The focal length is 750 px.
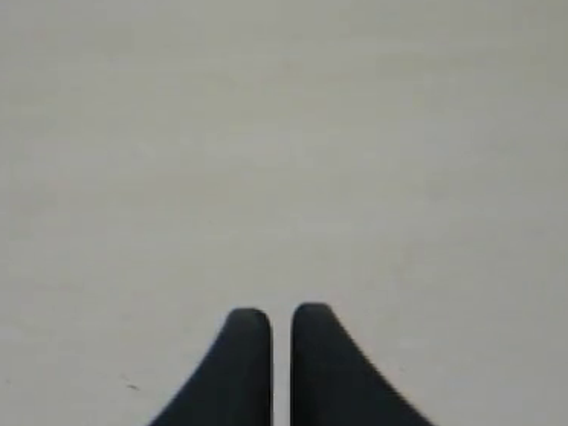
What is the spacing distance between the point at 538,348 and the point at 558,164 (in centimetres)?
10.8

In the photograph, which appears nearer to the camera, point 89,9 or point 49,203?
point 49,203

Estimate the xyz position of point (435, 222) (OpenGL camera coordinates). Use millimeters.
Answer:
(80, -5, -400)

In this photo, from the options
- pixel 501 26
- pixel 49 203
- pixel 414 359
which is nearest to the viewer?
pixel 414 359

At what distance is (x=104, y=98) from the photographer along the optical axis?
44.6 centimetres

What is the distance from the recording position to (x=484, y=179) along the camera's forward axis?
41.3 cm

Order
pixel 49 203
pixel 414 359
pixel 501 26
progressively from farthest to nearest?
pixel 501 26, pixel 49 203, pixel 414 359

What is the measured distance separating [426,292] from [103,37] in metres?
0.255

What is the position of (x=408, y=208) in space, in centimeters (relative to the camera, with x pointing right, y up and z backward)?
(6.6, 0.3, -40.5)

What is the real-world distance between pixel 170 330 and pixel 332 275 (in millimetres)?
86

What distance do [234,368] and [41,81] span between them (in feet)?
1.305

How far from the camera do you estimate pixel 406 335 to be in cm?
37.0

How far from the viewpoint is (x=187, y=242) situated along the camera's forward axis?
39.6 centimetres

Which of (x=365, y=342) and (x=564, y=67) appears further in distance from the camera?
(x=564, y=67)

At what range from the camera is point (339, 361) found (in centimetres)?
9.7

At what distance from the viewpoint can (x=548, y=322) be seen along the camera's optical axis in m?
0.373

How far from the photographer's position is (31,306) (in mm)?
378

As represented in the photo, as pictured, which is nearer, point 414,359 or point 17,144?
point 414,359

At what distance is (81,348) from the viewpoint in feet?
1.202

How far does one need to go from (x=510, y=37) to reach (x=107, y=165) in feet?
0.836

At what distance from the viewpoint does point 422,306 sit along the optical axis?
0.377m

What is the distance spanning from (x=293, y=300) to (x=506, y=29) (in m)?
0.223

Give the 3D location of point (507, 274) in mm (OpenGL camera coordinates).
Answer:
(112, -30, -386)
